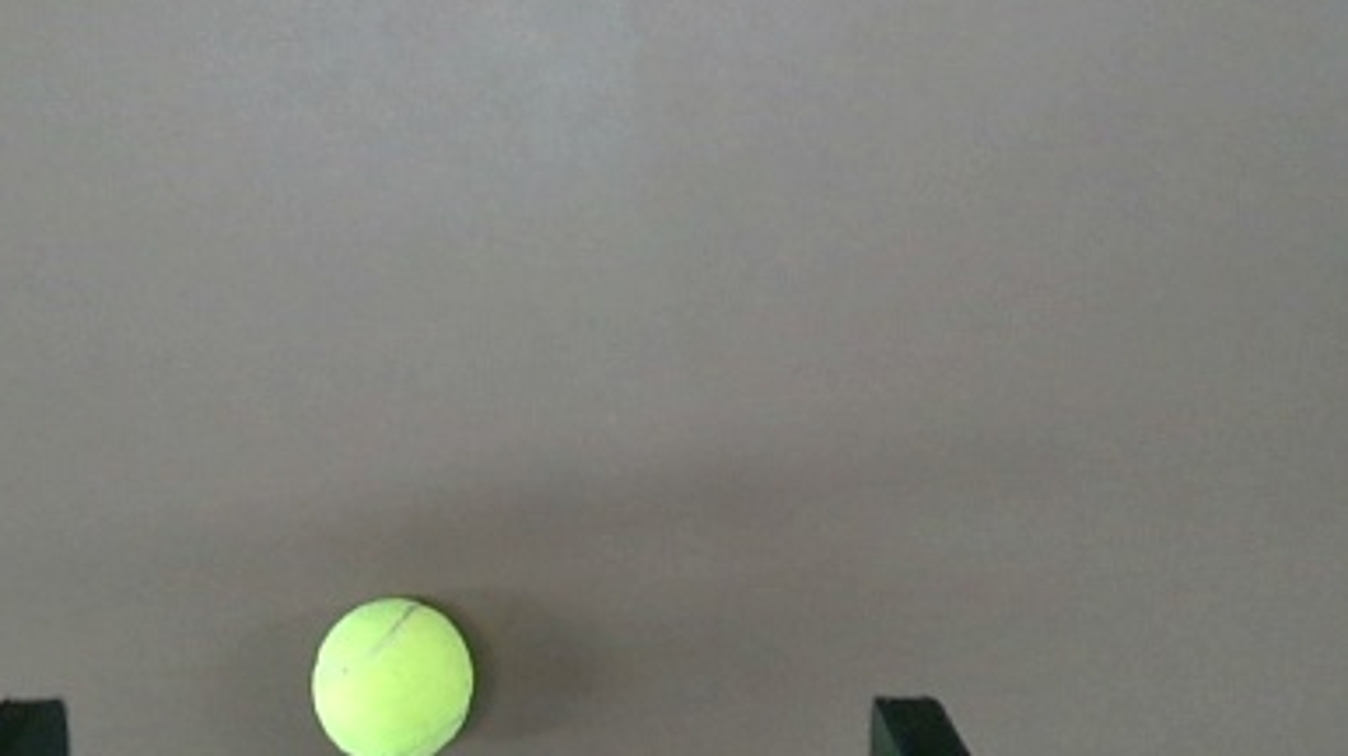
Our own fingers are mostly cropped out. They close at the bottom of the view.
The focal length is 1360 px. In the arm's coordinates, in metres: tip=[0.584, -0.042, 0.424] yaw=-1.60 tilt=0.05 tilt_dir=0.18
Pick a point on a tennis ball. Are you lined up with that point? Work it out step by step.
Tennis ball: at (390, 663)
Where the gripper would land: (550, 326)
Gap right in the picture ≈ -0.066 m
Gap up in the picture ≈ -0.132 m
Picture right, in the arm's axes = (cos(yaw), sin(yaw)) = (cos(-1.60), sin(-1.60)) = (-0.029, -1.000)
Picture up, in the arm's axes = (-sin(yaw), cos(yaw)) = (1.000, -0.029)
Move = gap right · picture right + gap up · picture up = -0.066 · (-0.029, -1.000) + (-0.132) · (1.000, -0.029) = (-0.130, 0.070) m
Goal = tip + move = (0.584, -0.042) + (-0.130, 0.070) = (0.454, 0.028) m
Distance to move = √((-0.130)² + 0.070²) = 0.148 m
Lined up (within 0.02 m)? 0.148 ≥ 0.02, so no
